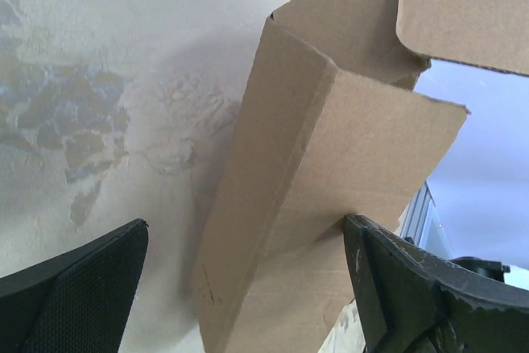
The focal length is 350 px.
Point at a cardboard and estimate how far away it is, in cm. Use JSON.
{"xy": [342, 141], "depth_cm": 12.6}
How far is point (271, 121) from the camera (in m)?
0.15
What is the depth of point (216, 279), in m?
0.20
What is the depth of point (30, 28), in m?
0.22
